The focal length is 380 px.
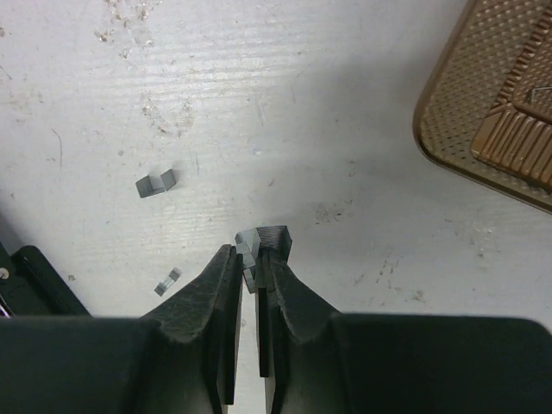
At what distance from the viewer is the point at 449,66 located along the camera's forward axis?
0.11 metres

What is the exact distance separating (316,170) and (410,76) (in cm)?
5.6

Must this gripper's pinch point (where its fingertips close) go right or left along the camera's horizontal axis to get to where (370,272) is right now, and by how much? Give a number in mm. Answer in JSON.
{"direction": "right", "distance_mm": 57}

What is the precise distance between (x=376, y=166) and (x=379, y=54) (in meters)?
0.05

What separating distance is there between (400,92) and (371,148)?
0.03 m

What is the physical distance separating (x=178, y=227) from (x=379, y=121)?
0.11 m

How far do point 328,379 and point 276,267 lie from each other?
7.6cm

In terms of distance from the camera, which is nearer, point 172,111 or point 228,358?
point 228,358

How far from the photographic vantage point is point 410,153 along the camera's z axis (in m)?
0.17

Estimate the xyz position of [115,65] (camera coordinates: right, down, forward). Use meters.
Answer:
(-0.072, -0.064, 0.163)

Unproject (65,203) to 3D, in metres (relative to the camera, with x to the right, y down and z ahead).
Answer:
(-0.106, -0.002, 0.183)

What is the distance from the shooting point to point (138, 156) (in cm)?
17.5

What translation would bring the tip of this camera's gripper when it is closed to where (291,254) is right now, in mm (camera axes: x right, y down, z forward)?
(19, 5, 36)

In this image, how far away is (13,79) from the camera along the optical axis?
0.17 m

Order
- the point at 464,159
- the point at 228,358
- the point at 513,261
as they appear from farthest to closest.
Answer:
the point at 513,261 → the point at 464,159 → the point at 228,358

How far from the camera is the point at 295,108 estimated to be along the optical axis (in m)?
0.17

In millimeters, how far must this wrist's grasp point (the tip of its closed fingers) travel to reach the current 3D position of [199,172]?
50

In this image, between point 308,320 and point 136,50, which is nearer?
point 308,320

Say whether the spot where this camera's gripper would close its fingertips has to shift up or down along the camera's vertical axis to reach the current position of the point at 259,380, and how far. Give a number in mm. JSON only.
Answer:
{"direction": "down", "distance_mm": 79}

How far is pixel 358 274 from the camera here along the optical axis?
186mm

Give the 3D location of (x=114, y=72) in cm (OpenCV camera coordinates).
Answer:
(-7.3, -6.1, 16.4)

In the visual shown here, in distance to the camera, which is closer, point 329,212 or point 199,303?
point 199,303

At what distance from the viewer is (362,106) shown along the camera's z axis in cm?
16.4

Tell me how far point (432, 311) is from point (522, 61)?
0.12 m

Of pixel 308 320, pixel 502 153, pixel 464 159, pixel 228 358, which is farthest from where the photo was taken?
pixel 502 153

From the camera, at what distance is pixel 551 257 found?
17.9cm

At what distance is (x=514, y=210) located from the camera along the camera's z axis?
6.85 inches
